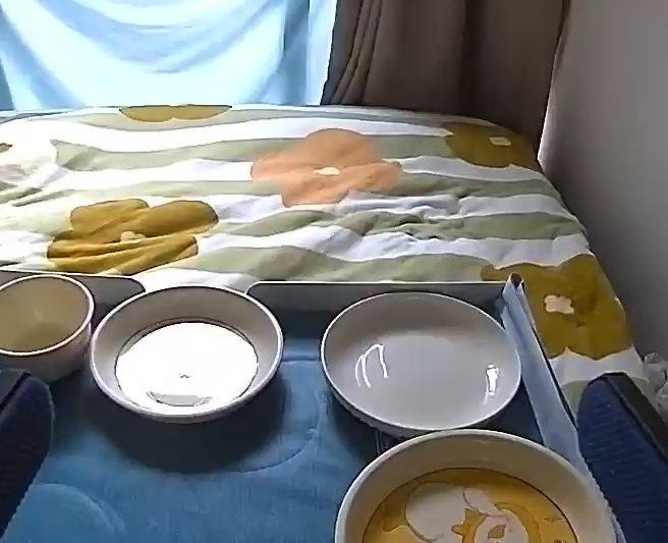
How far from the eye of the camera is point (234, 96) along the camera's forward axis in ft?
5.633

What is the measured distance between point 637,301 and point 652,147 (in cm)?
29.1

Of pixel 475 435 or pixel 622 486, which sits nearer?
pixel 622 486

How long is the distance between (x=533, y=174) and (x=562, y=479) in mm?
934

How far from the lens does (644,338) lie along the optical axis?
106.5 centimetres

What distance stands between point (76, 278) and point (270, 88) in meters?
1.233

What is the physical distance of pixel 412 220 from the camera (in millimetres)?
1134

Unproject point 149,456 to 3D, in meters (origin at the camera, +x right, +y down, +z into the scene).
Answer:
(-0.148, 0.154, 0.479)

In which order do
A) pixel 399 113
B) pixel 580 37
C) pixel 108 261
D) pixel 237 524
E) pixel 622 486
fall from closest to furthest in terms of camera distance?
pixel 622 486 < pixel 237 524 < pixel 108 261 < pixel 580 37 < pixel 399 113

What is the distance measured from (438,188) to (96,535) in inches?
37.56

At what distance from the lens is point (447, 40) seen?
1.491 meters

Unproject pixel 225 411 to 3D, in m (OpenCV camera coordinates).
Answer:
(-0.087, 0.114, 0.493)

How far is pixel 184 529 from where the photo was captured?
428 millimetres

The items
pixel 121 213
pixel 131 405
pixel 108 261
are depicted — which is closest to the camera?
pixel 131 405

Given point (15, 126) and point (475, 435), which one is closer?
point (475, 435)

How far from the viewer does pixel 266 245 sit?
39.87 inches

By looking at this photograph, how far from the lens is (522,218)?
112.9 cm

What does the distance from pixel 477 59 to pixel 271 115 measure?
57.3 centimetres

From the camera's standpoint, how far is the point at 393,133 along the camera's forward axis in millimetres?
1339

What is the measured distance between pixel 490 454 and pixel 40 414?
1.396ft

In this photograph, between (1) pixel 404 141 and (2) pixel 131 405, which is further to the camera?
(1) pixel 404 141

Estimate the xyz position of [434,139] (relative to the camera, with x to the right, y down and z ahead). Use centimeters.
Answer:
(22.1, -28.7, 133.6)

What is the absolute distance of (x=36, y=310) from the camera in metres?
0.559
